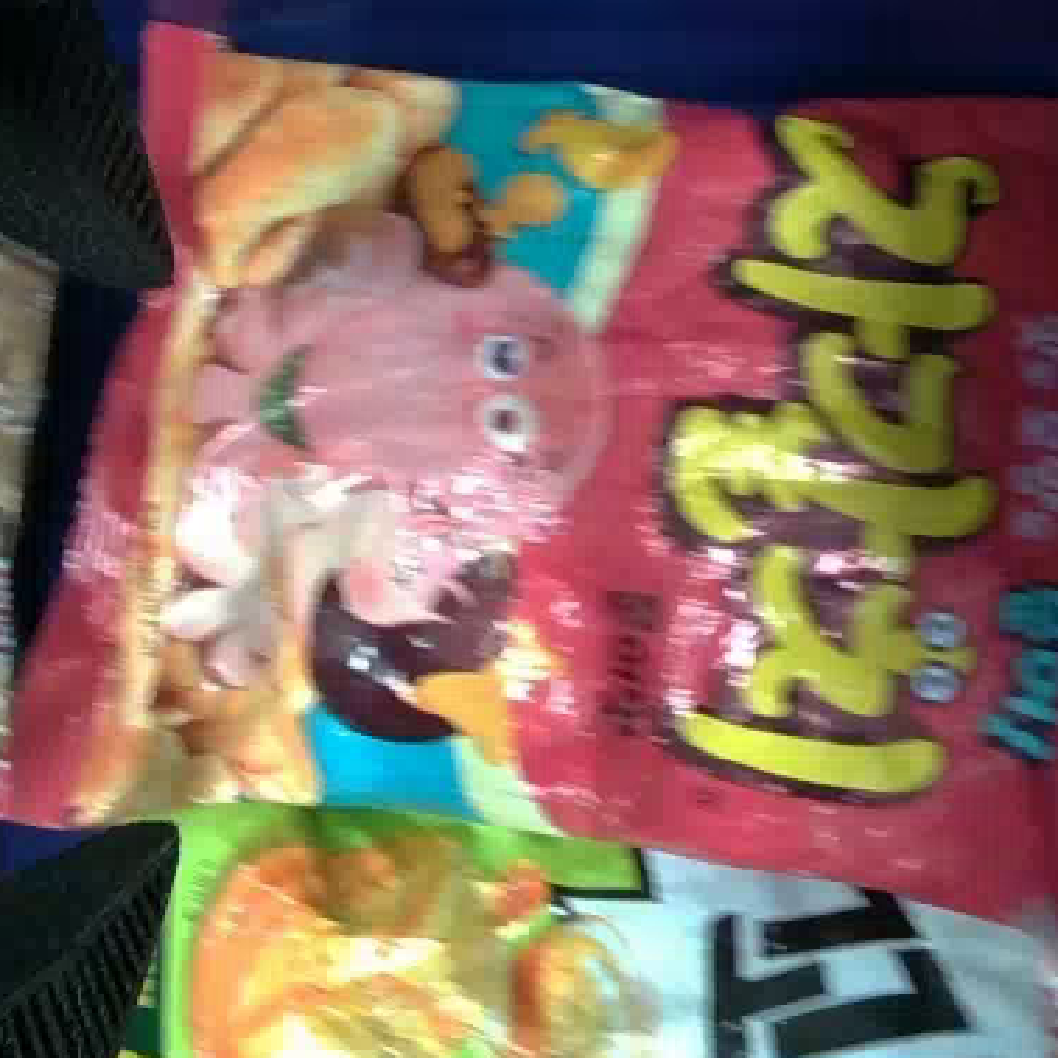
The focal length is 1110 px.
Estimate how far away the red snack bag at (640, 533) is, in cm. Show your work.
Actual size ≈ 14.2 cm
Edge pixels: (595, 834), (704, 107)
Size in the image = √((704 - 595)² + (834 - 107)²) = 735 px
Distance from the camera = focal length · actual size / size in the image = 1110 · 14.2 / 735 = 21.4 cm
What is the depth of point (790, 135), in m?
0.211
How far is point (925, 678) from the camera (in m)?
0.195
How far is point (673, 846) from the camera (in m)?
0.207
